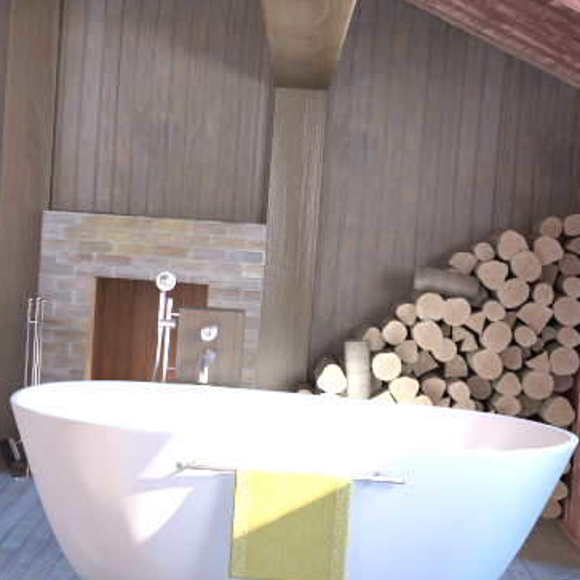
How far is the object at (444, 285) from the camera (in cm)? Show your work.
Opposite edges: (413, 283), (484, 290)
Physical size: about 33.9 cm
Apparent size = sqrt((484 - 413)^2 + (290 - 283)^2) = 71 px
Focal length: about 1420 px
Depth = focal length * physical size / apparent size = 1420 * 33.9 / 71 = 678.0 cm
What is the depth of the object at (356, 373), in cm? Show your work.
Opposite edges: (357, 340), (359, 398)
Physical size: about 27.8 cm
Apparent size = sqrt((359 - 357)^2 + (398 - 340)^2) = 58 px
Depth = focal length * physical size / apparent size = 1420 * 27.8 / 58 = 680.6 cm
